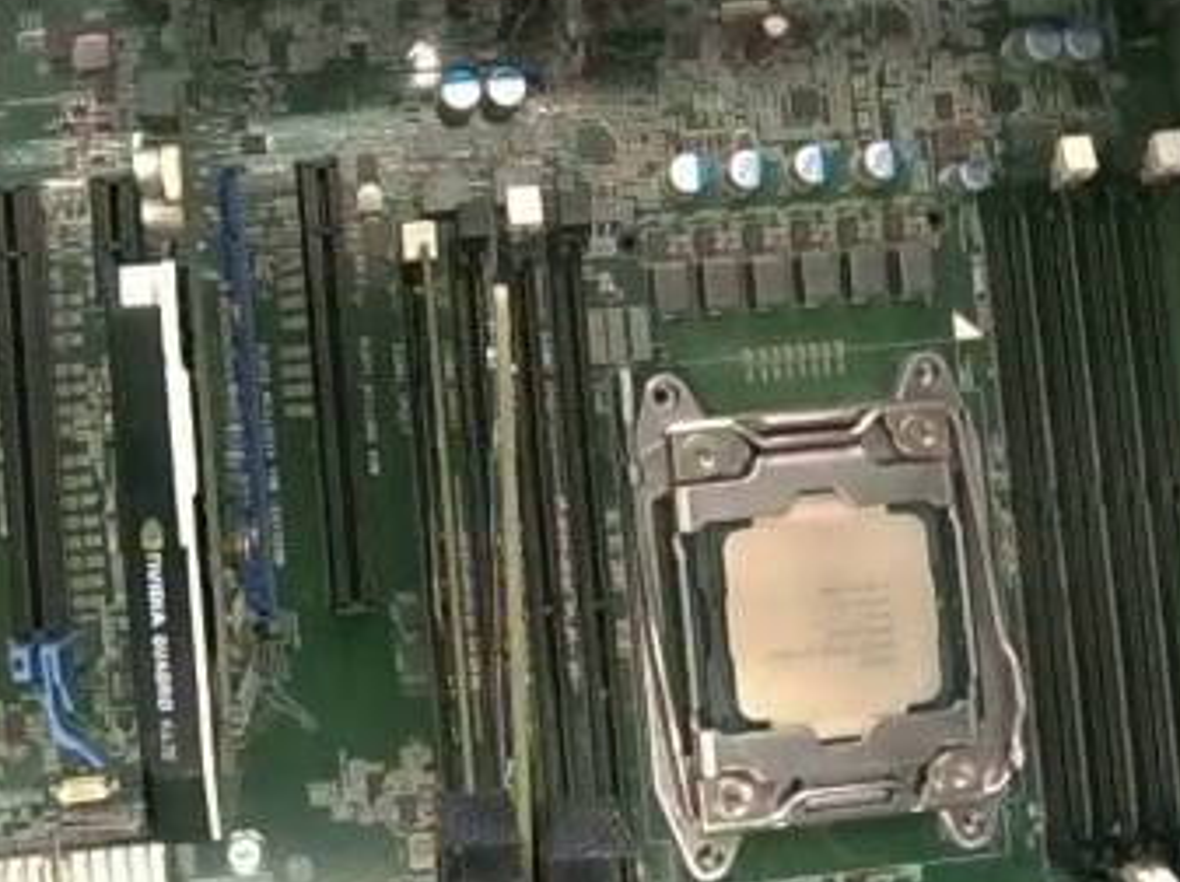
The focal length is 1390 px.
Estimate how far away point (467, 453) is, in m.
0.282
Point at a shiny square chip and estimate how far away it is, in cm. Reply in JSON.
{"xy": [831, 624], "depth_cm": 27.9}
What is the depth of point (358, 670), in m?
0.279
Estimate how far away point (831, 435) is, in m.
0.284
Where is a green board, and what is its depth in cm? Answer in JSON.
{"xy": [793, 138], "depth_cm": 29.3}
